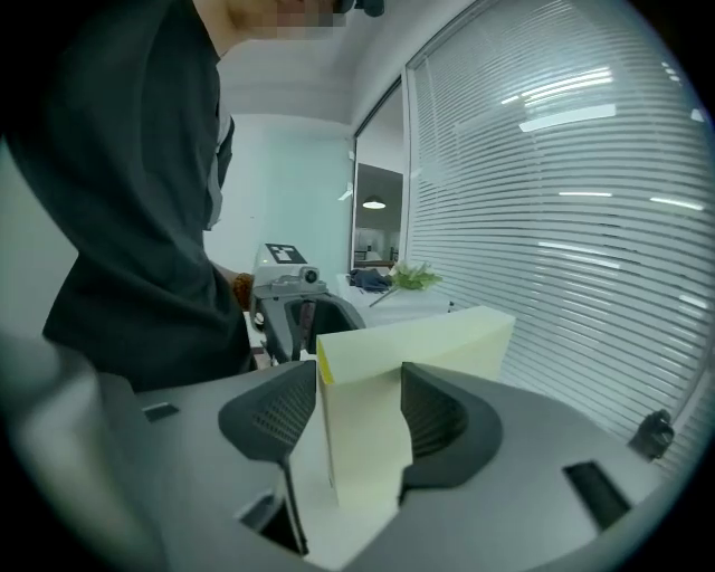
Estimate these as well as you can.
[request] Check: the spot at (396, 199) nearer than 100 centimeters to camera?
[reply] no
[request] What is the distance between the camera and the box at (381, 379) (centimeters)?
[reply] about 10.8 centimeters
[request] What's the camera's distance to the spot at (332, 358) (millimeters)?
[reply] about 105 millimeters
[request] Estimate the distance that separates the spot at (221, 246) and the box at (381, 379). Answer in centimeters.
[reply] about 181.0 centimeters
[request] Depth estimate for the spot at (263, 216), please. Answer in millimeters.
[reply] about 1387 millimeters
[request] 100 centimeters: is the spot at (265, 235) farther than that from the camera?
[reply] yes
